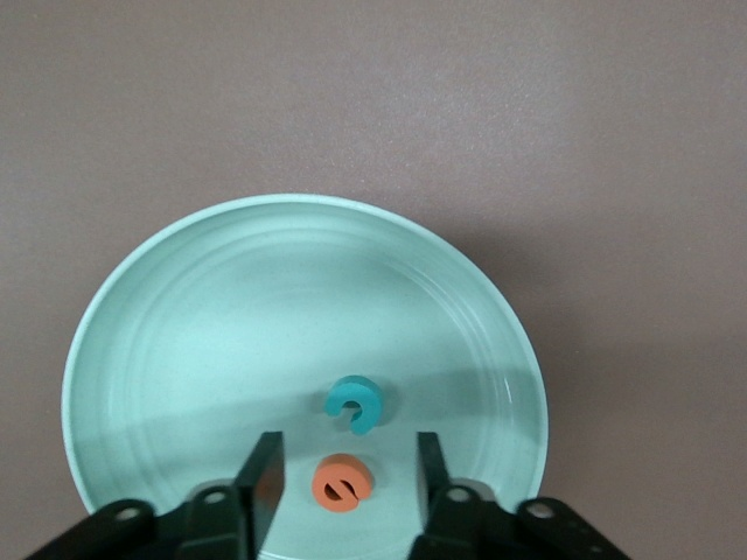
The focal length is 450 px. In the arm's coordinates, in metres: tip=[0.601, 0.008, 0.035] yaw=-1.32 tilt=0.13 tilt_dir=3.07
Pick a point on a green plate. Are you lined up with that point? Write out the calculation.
Green plate: at (216, 338)
Going straight down, the gripper lands at: (356, 414)
Error right in the picture ~ -0.061 m
Error up in the picture ~ 0.032 m
Picture right, in the arm's axes = (cos(yaw), sin(yaw)) = (cos(-1.32), sin(-1.32)) = (0.248, -0.969)
Picture up, in the arm's axes = (-sin(yaw), cos(yaw)) = (0.969, 0.248)
Move = error right * picture right + error up * picture up = -0.061 * (0.248, -0.969) + 0.032 * (0.969, 0.248) = (0.016, 0.067) m
Goal = tip + move = (0.601, 0.008) + (0.016, 0.067) = (0.617, 0.075) m
Length of the move = sqrt(0.016**2 + 0.067**2) = 0.069 m
Lined up (within 0.02 m)? 0.069 >= 0.02, so no
